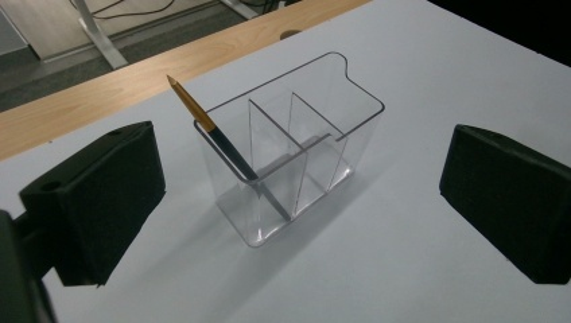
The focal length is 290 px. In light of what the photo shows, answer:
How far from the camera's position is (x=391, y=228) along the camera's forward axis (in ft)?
0.832

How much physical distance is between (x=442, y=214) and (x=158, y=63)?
1.285 feet

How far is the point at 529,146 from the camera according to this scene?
320 mm

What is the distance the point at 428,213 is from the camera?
264mm

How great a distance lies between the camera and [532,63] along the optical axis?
41.5 cm

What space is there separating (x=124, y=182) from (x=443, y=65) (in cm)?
44.0

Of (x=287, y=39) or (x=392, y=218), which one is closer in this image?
(x=392, y=218)

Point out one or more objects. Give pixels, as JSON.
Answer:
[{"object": "clear plastic holder", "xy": [296, 151]}]

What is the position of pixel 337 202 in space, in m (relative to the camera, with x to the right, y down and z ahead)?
(0.047, 0.037, 0.266)

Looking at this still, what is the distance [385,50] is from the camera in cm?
41.4

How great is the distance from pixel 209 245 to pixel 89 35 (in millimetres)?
1634

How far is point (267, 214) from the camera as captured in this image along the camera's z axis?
0.659ft

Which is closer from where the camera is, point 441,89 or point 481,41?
point 441,89

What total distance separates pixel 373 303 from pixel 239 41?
0.394 meters

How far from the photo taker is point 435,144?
31.4 cm

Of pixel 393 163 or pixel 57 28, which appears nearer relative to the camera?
pixel 393 163

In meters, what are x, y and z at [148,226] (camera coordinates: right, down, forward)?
(-0.114, 0.054, 0.241)

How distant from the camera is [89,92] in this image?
36.0 centimetres
